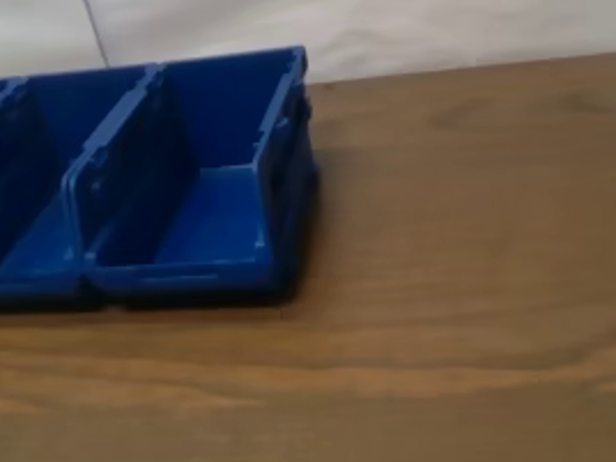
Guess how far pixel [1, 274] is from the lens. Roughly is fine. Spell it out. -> three hundred ninety-four millimetres
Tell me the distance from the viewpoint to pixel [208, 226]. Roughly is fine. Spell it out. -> four hundred fifty-nine millimetres
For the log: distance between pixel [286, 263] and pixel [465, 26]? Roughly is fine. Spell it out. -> two hundred eighty-four millimetres
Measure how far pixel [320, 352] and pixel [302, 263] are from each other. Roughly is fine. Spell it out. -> seventy-four millimetres
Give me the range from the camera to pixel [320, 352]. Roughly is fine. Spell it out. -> three hundred fifty-seven millimetres
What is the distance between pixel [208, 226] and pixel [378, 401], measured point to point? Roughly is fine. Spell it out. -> one hundred seventy-seven millimetres
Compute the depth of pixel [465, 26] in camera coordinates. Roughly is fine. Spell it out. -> five hundred sixty-five millimetres
